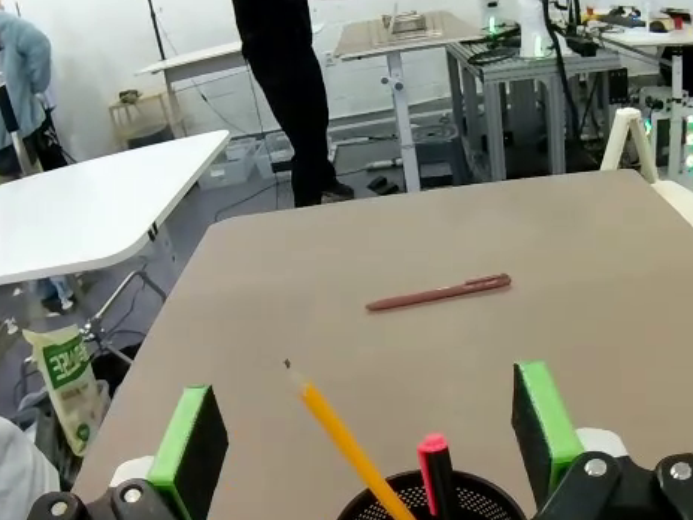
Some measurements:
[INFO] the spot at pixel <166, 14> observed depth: 3.56 m
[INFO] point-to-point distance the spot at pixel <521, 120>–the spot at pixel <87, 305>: 2.43 m
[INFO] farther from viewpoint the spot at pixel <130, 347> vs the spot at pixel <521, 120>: the spot at pixel <521, 120>
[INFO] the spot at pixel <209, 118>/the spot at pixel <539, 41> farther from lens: the spot at pixel <209, 118>
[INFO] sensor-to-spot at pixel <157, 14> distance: 3.56 m
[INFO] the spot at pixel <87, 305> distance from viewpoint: 2.40 m
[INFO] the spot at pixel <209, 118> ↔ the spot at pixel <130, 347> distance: 2.31 m
